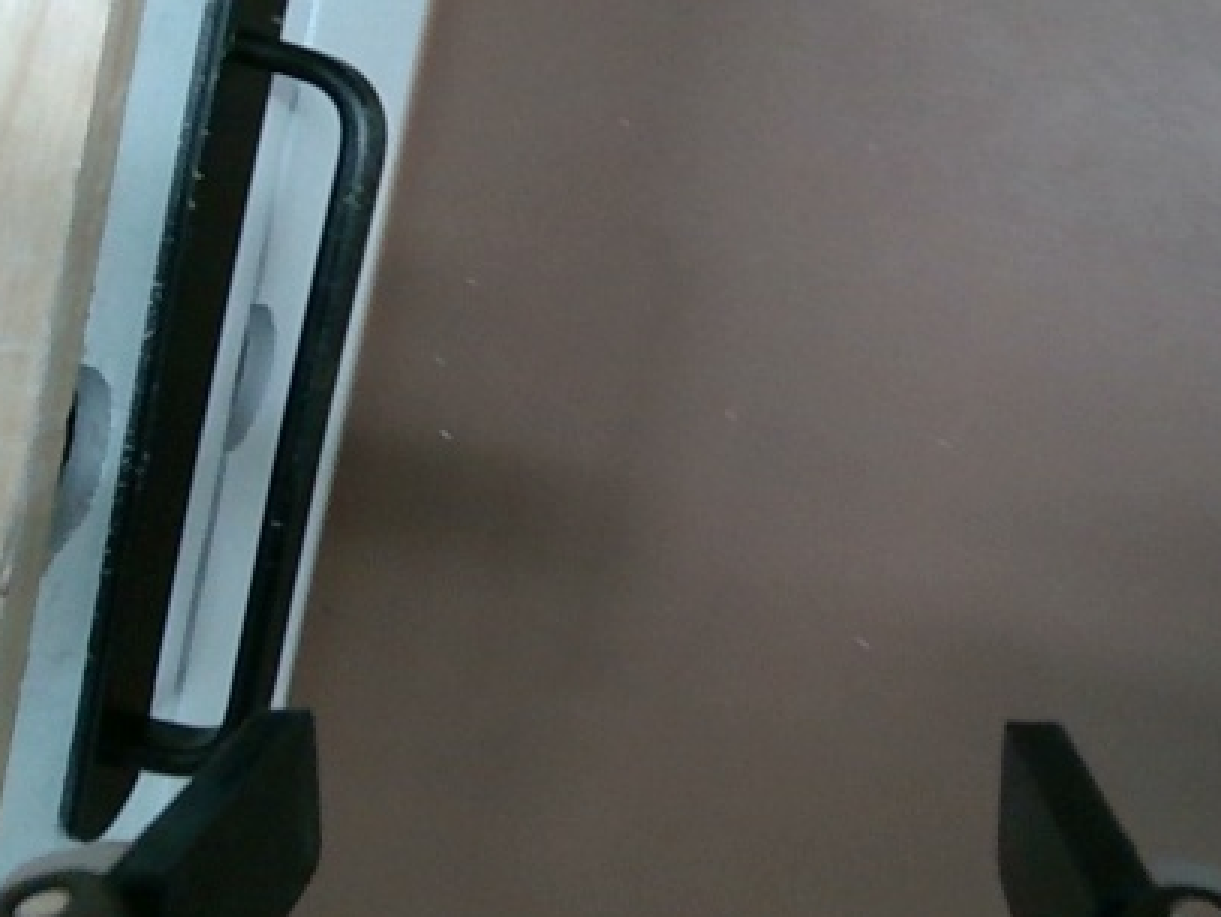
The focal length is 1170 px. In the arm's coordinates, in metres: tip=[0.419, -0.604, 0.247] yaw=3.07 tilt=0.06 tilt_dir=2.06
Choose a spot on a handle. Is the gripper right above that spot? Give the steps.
Handle: pixel (118, 741)
Spot straight below the gripper: (684, 426)
Error right in the picture ≈ -0.118 m
Error up in the picture ≈ -0.031 m
Picture right, in the arm's axes = (cos(yaw), sin(yaw)) = (cos(3.07), sin(3.07)) = (-0.997, 0.072)
Picture up, in the arm's axes = (-sin(yaw), cos(yaw)) = (-0.072, -0.997)
Move = error right × picture right + error up × picture up = -0.118 × (-0.997, 0.072) + (-0.031) × (-0.072, -0.997) = (0.120, 0.022) m
New position = tip + move = (0.419, -0.604) + (0.120, 0.022) = (0.539, -0.582) m
Length of the move = √(0.120² + 0.022²) = 0.122 m
Lined up (within 0.02 m)? 0.122 ≥ 0.02, so no
